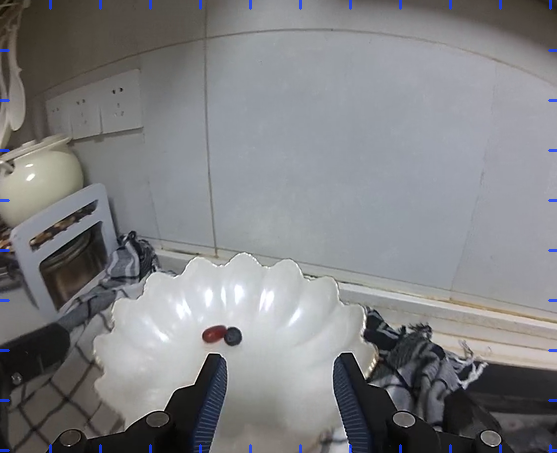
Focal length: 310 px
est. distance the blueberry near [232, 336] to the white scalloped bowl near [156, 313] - 0.098m
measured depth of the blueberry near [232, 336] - 0.341m
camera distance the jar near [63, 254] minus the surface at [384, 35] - 0.107m
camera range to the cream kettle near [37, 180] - 0.334m
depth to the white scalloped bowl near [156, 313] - 0.343m
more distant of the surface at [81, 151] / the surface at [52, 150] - the surface at [81, 151]
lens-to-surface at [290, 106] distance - 0.336m
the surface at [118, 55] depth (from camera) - 0.363m
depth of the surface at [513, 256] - 0.309m
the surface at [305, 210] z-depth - 0.384m
